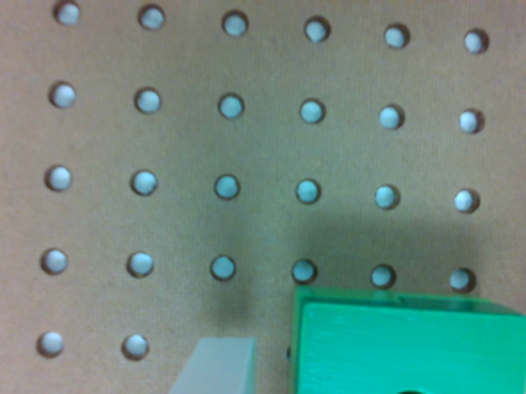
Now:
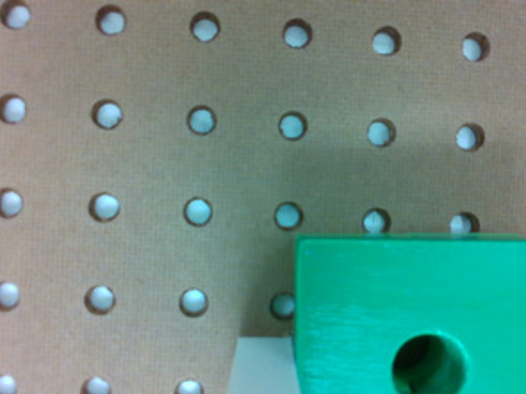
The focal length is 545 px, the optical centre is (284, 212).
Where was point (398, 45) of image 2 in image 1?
[402, 120]
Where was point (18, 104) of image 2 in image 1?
[64, 173]
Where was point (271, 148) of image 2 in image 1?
[289, 212]
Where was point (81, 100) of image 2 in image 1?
[120, 170]
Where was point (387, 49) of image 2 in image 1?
[393, 122]
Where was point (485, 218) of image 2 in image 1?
[481, 273]
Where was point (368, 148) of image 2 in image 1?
[375, 211]
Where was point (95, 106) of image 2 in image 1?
[133, 175]
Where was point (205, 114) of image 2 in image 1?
[231, 181]
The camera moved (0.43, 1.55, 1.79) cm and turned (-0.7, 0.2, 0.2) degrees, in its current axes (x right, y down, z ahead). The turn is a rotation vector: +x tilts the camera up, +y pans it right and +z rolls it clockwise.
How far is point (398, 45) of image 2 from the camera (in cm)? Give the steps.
Match in image 1: (402, 120)
Lens distortion: small
Without the rotation = (402, 120) rotated by (0.7, -0.2, -0.2) degrees = (400, 113)
Parallax in y = 113 - 45 = 68 px
Pixels from centre = 113 - 212 = -99 px
Depth = (focal length * move down - pixels from centre * move ahead) / parallax = (545 * 1.55 - (-99) * 1.79) / 68 = (844.75 - (-177.21)) / 68 = 1021.96 / 68 = 15.0 cm
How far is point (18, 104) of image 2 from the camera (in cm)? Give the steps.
Match in image 1: (64, 173)
Lens distortion: small
Without the rotation = (64, 173) rotated by (0.7, -0.2, -0.2) degrees = (61, 167)
Parallax in y = 167 - 104 = 63 px
Pixels from centre = 167 - 212 = -45 px
Depth = (focal length * move down - pixels from centre * move ahead) / parallax = (545 * 1.55 - (-45) * 1.79) / 63 = (844.75 - (-80.55)) / 63 = 925.3 / 63 = 14.7 cm
